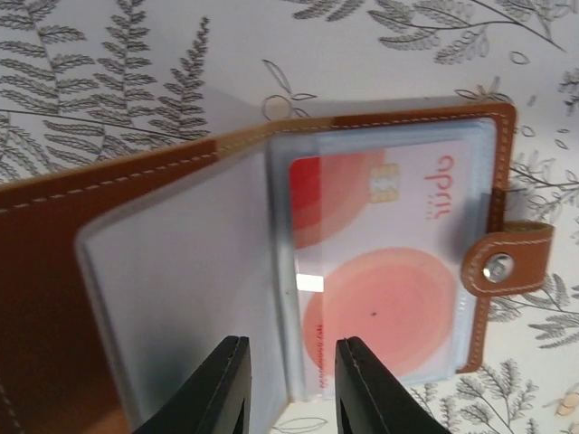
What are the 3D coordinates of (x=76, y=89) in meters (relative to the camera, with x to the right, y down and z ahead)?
(-0.059, -0.035, 0.107)

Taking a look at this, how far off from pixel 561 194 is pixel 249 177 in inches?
4.38

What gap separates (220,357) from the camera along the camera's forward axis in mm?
79

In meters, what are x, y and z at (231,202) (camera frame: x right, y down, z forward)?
(-0.015, -0.004, 0.100)

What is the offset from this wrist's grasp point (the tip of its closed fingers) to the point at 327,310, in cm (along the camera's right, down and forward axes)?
(1.1, -0.4, 3.1)

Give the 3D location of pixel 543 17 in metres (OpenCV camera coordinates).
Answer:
(0.075, -0.059, 0.115)

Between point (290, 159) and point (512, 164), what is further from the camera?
point (512, 164)

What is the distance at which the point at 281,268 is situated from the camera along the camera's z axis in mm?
121

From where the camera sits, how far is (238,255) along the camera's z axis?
4.13 inches

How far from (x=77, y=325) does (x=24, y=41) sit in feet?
0.254

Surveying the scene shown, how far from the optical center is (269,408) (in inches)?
5.09

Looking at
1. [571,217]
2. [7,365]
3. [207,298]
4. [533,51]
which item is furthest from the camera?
[571,217]

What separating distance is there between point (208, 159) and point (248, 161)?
11 mm

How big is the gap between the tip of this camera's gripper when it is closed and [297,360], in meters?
0.041

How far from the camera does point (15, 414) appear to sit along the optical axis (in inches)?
2.71

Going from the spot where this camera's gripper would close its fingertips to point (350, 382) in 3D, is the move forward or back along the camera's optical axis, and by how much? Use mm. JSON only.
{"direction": "back", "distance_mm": 19}

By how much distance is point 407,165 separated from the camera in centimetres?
11.4

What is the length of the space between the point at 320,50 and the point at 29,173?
0.092 meters

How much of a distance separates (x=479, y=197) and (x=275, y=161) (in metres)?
0.066

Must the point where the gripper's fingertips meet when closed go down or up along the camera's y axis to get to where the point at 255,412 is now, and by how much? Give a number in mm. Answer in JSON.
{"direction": "down", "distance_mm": 26}

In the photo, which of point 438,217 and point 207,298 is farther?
point 438,217

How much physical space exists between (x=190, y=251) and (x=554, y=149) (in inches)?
4.83

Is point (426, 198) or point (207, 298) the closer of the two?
point (207, 298)

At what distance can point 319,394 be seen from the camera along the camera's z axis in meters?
0.140

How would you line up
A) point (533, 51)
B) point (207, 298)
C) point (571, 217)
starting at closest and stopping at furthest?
1. point (207, 298)
2. point (533, 51)
3. point (571, 217)

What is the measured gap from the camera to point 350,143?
0.358 ft

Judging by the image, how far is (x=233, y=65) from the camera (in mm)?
110
